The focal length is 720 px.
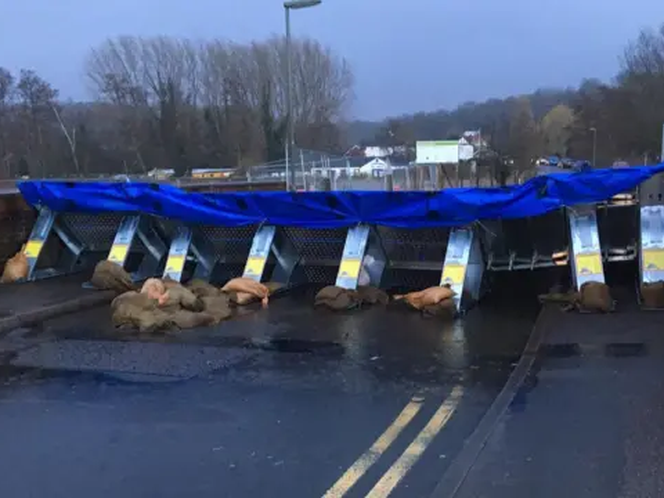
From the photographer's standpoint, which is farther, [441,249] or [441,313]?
[441,249]

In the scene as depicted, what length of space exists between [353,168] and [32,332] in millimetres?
19757

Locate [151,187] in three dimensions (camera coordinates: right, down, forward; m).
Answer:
(-2.81, -0.96, 11.34)

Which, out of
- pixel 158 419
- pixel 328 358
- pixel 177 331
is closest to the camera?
pixel 158 419

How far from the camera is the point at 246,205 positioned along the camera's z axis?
1082 centimetres

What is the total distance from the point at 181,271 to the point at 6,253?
3.09 meters

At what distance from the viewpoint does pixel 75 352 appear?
25.0 feet

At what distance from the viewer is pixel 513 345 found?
7.43 m

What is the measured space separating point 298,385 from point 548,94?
7110 centimetres

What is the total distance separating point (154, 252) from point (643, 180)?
7.51 meters

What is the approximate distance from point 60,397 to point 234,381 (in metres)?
1.43

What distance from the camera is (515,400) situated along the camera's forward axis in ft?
17.6

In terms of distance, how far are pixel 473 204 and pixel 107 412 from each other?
5.41 m

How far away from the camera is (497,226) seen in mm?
10148

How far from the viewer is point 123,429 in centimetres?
526

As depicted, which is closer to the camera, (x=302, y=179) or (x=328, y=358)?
(x=328, y=358)

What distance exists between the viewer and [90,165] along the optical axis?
78.1 m

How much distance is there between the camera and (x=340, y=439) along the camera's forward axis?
491 centimetres

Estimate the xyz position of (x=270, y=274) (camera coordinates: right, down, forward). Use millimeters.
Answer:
(-960, 400, 11340)

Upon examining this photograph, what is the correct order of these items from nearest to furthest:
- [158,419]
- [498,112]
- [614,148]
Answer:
1. [158,419]
2. [498,112]
3. [614,148]

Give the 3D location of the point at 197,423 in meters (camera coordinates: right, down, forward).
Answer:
(-0.98, 1.28, 5.32)

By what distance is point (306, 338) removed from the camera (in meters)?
8.03

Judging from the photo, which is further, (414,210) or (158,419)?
(414,210)
